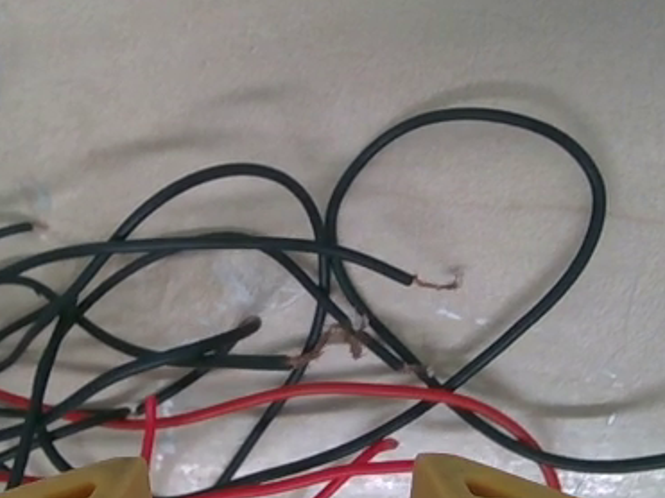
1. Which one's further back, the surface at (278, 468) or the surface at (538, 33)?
The surface at (278, 468)
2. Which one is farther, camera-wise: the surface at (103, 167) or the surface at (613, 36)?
The surface at (103, 167)
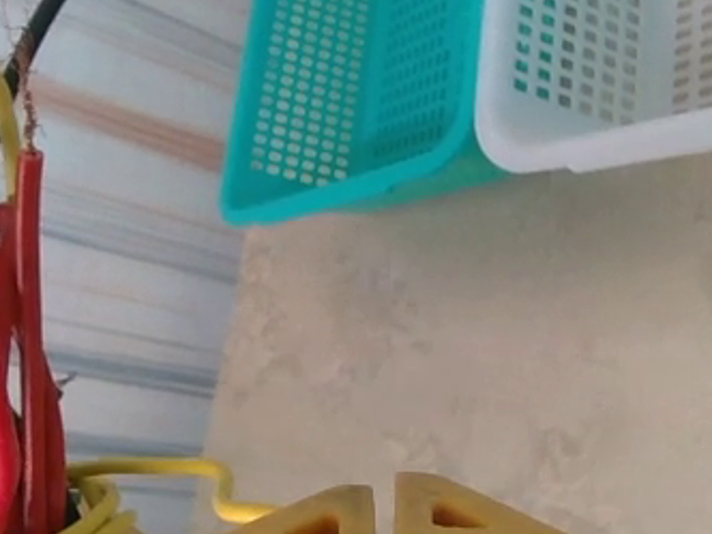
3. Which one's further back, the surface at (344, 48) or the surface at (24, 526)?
The surface at (344, 48)
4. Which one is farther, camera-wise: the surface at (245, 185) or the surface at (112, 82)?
The surface at (112, 82)
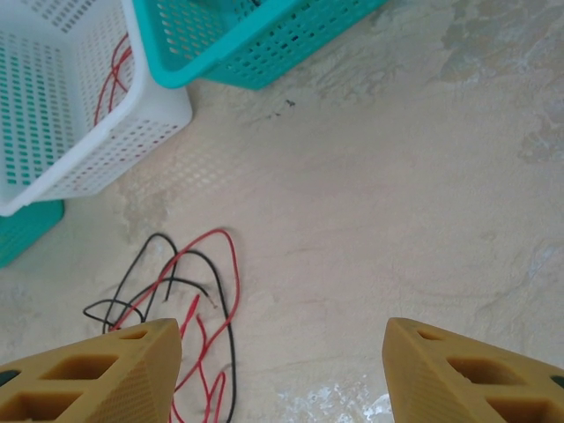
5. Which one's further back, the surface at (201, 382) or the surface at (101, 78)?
The surface at (101, 78)
